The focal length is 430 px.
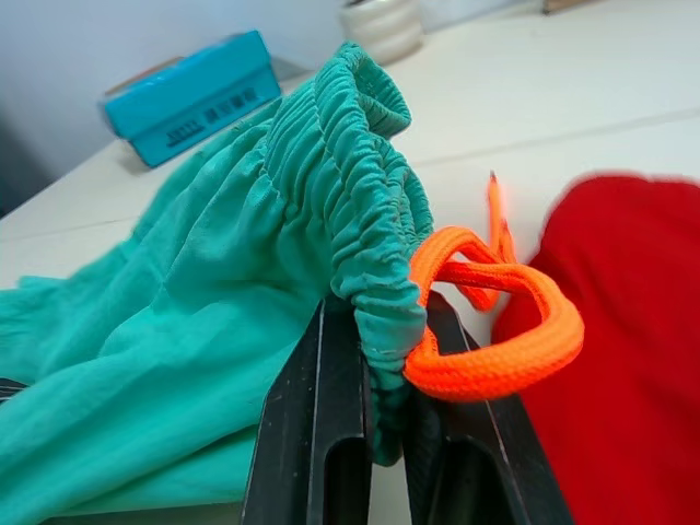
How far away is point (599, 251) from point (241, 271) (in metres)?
0.14

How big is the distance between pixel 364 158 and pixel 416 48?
587mm

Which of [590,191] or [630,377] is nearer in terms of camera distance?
[630,377]

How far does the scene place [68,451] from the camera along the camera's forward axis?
111 mm

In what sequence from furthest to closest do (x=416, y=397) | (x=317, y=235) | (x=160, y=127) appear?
(x=160, y=127)
(x=317, y=235)
(x=416, y=397)

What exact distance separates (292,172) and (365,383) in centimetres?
5.1

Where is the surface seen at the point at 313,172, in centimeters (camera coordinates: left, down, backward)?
(0.7, -1.8, -8.7)

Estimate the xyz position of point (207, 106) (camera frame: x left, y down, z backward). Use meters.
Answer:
(0.195, -0.210, -0.587)

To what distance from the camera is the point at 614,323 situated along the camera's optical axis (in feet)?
0.48

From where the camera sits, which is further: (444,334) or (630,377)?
(630,377)

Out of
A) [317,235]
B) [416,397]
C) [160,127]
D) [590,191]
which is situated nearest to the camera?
[416,397]

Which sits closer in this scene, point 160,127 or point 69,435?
point 69,435

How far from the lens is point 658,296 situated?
145 millimetres

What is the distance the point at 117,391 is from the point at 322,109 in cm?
8.6

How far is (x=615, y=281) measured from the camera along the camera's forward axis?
0.16 meters

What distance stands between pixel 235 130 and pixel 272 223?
0.05 meters

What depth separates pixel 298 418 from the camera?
5.8 cm

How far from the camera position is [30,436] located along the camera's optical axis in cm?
11.1

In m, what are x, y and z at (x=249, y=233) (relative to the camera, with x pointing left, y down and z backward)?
(0.024, -0.006, -0.104)

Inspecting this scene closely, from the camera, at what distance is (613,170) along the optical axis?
225 millimetres

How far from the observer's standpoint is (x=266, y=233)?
10.2 cm

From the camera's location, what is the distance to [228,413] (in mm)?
105

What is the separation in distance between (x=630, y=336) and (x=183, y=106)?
1.909ft
